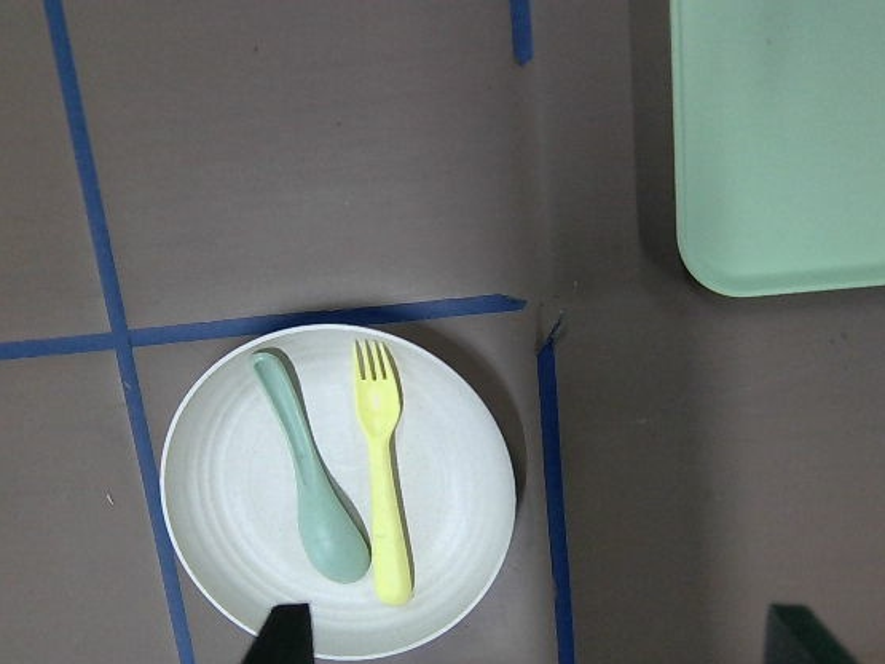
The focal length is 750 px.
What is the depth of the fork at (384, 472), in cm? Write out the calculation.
True size ≈ 15.9 cm
Edges: (374, 342), (394, 603)
Size in the image = sqrt((394 - 374)^2 + (603 - 342)^2) = 262 px
Distance from the camera = focal length * true size / size in the image = 750 * 15.9 / 262 = 45.5 cm
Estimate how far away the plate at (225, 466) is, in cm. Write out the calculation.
True size ≈ 20.0 cm
Edges: (170, 431), (505, 548)
Size in the image = sqrt((505 - 170)^2 + (548 - 431)^2) = 355 px
Distance from the camera = focal length * true size / size in the image = 750 * 20.0 / 355 = 42.3 cm
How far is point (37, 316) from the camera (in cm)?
43.0
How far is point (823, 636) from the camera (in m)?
0.124
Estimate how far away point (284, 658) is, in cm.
12.0
